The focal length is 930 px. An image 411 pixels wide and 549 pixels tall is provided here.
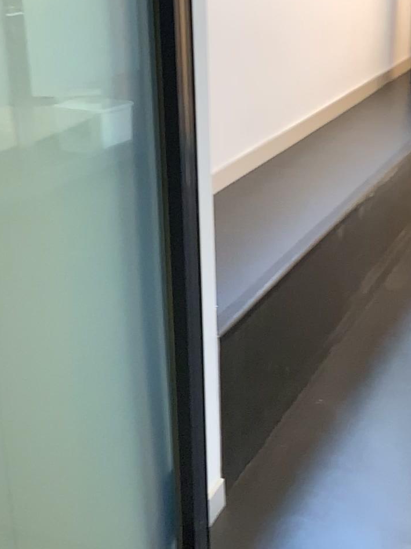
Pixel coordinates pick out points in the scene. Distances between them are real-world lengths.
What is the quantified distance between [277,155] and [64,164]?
8.02ft

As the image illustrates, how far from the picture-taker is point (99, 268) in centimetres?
181

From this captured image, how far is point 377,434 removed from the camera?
2.80m

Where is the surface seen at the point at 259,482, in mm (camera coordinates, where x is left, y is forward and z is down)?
(-152, 2587, 571)

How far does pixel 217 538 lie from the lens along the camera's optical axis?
7.76 ft

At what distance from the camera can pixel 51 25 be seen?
1.55m

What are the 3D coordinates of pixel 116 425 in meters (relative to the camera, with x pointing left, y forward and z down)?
(0.18, 1.96, 0.31)

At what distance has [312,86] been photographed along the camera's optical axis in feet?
14.4

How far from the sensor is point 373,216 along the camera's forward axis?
149 inches

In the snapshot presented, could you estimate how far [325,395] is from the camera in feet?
9.97

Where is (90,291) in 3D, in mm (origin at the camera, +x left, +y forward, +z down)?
(217, 1789, 30)

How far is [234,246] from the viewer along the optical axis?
289 cm

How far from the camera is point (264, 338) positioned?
2.71 metres
